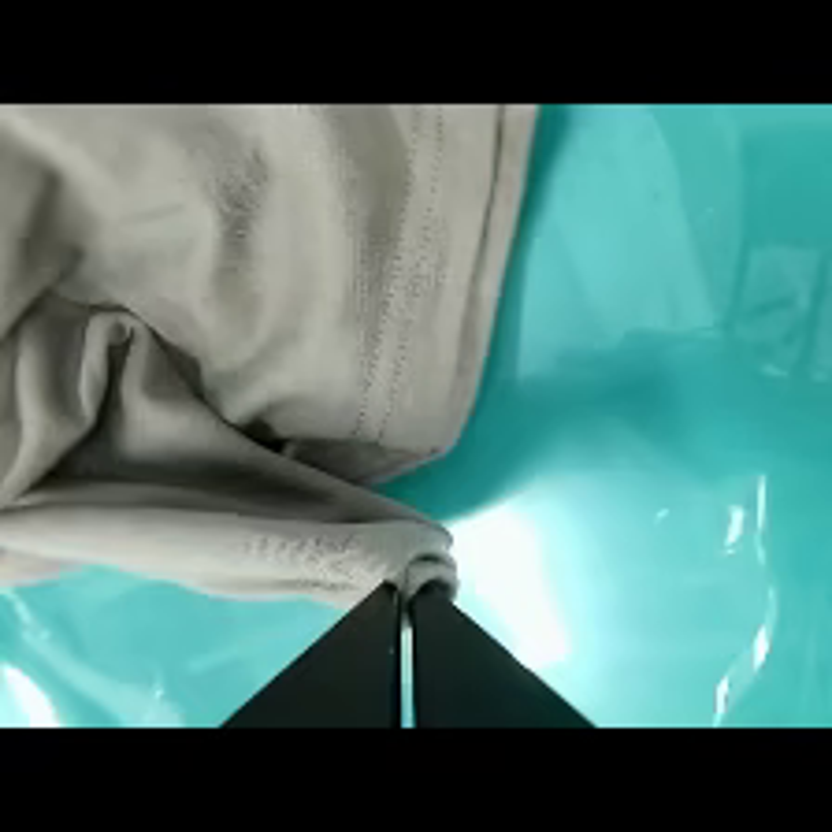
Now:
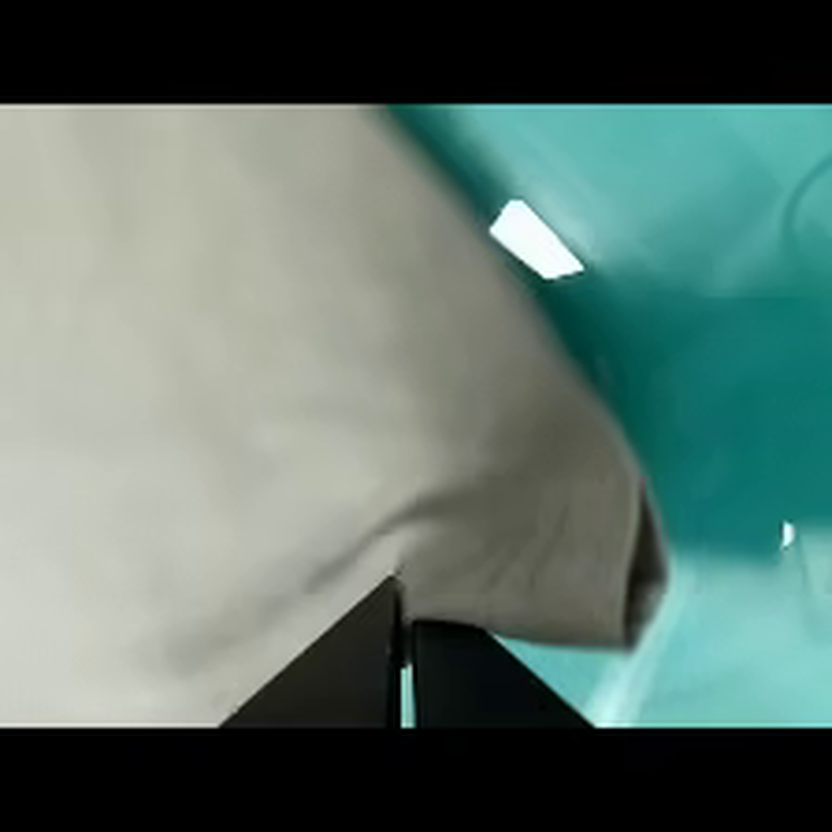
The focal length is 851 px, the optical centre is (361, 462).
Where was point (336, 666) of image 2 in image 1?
on the gripper
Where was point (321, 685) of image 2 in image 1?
on the gripper
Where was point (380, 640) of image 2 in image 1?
on the gripper
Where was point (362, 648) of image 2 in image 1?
on the gripper
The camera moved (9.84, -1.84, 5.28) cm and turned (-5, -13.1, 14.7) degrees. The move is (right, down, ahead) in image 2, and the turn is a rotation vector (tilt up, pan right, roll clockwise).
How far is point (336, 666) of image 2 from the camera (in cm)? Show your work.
Same point in image 1: it moves with the camera, so can't triangulate
Depth ≈ 12.3 cm
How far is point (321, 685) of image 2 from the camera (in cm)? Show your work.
Same point in image 1: it moves with the camera, so can't triangulate
Depth ≈ 11.7 cm
